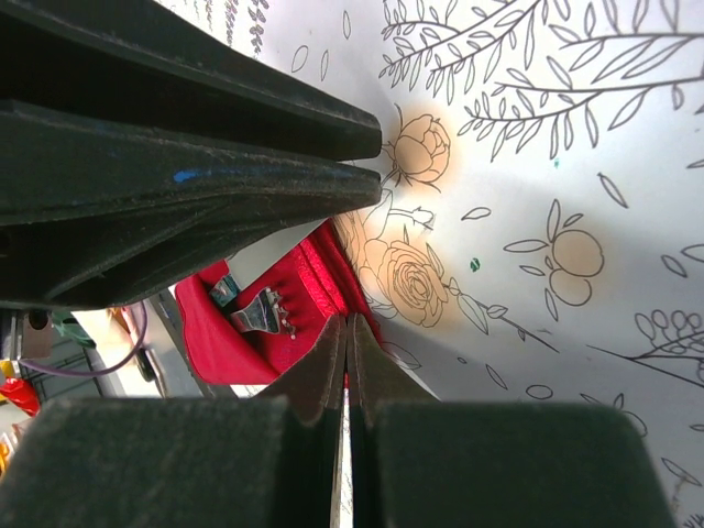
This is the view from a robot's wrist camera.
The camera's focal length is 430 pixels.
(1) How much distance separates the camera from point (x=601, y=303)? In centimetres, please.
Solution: about 8.3 cm
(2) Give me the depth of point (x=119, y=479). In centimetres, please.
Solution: about 3.1 cm
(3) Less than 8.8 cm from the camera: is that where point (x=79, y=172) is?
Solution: yes
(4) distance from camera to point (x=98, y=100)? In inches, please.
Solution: about 3.3 in
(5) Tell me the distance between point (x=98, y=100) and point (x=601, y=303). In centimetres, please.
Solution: about 10.5 cm
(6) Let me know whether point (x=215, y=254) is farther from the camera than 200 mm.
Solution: no
